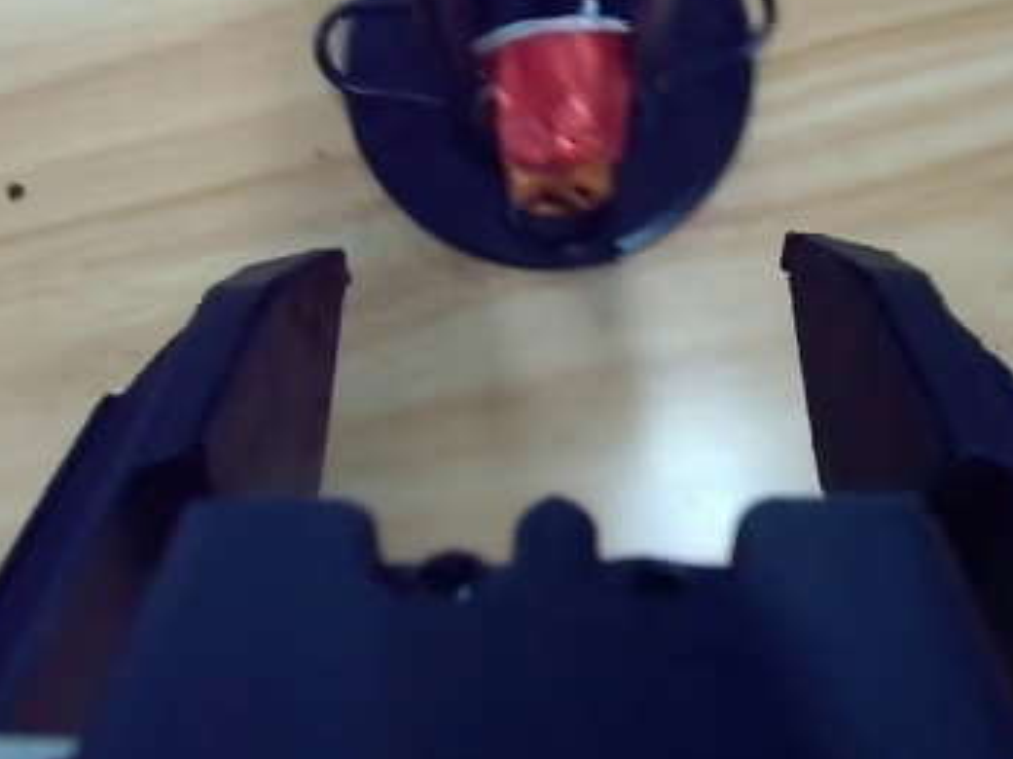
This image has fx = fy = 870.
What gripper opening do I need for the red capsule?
Around 3.1 centimetres

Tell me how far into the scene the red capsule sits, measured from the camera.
Around 18.1 centimetres

